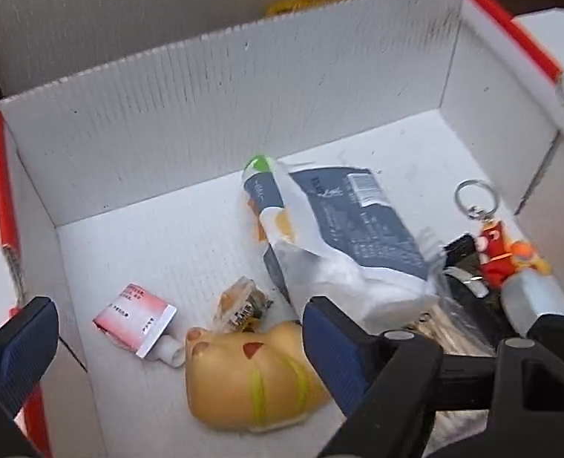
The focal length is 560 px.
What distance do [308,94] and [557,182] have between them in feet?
0.51

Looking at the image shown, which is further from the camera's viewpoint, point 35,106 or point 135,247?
point 135,247

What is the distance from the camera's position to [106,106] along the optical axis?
0.27 meters

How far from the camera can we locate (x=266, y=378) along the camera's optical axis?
0.24 meters

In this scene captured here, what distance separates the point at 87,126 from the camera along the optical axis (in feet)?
0.90

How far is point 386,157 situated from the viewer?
0.36 meters

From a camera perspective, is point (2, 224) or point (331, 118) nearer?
point (2, 224)

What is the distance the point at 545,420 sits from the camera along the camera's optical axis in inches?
2.86

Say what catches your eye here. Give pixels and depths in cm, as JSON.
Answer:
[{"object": "box", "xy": [232, 82], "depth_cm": 29.2}]

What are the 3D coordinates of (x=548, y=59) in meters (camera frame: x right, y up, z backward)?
(0.146, 0.085, -0.263)

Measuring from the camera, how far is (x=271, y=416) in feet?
0.79

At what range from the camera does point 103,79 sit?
0.26 metres

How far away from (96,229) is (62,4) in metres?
0.79

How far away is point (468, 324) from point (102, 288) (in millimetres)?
202

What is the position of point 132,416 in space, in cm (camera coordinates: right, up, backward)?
(-7.3, -9.8, -26.7)

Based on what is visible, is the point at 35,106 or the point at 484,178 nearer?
the point at 35,106

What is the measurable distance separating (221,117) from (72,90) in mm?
89

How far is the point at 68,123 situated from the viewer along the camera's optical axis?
10.53 inches
